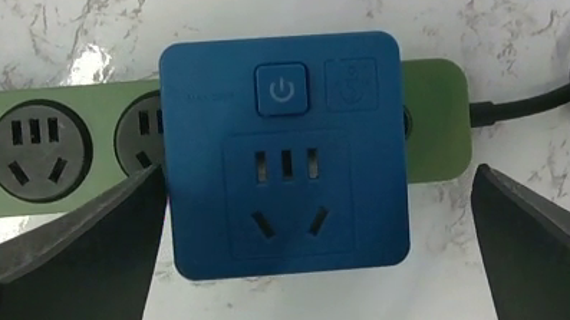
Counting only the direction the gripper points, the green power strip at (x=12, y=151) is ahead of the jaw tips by 3.6 cm.
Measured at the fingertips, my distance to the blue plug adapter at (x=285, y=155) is 1.4 cm.
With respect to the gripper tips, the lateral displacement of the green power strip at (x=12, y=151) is 10.8 cm to the left.
